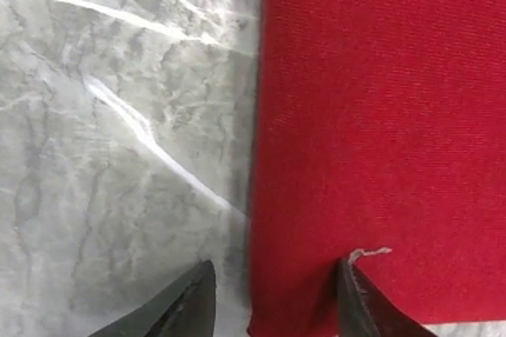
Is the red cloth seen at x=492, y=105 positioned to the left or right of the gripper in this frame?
Right.

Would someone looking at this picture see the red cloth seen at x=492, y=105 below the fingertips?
No.

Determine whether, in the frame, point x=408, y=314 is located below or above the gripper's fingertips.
Below.

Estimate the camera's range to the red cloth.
Approximately 0.146 meters.

